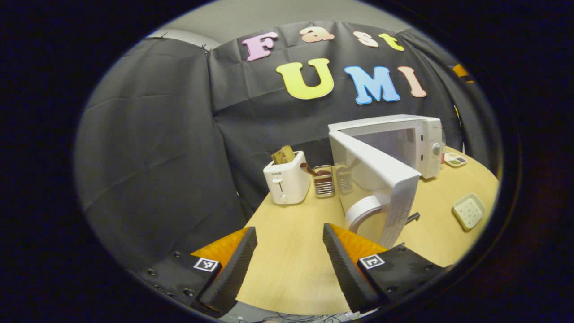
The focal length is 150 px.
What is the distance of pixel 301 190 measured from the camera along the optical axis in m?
0.551

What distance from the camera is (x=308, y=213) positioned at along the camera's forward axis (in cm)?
47.2

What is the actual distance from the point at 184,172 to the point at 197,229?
37.1 cm

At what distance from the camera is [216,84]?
805 mm

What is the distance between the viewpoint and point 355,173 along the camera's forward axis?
224 millimetres

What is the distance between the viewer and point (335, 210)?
447 mm

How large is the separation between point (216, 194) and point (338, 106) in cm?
97.4

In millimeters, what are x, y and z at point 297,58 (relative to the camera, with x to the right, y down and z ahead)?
(81, -825, 735)

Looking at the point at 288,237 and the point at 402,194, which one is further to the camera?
the point at 288,237

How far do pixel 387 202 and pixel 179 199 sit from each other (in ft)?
2.630

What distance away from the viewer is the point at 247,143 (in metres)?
0.892

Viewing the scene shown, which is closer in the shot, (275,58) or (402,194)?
(402,194)

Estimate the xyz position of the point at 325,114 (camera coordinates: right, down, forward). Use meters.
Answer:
(0.245, -0.344, 0.817)

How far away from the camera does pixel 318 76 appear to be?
2.478 ft

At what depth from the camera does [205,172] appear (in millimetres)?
729

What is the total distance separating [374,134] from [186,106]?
945mm

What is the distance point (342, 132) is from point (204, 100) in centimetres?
86.1

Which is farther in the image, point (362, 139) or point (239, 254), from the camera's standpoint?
point (362, 139)

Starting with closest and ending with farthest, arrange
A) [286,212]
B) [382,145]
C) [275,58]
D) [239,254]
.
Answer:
[239,254] < [382,145] < [286,212] < [275,58]

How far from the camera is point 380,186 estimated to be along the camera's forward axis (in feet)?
0.410

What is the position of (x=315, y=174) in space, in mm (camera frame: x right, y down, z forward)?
(114, 46, 530)

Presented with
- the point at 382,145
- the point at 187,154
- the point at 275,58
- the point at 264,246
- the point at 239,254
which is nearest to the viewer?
the point at 239,254

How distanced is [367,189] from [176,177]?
0.776m
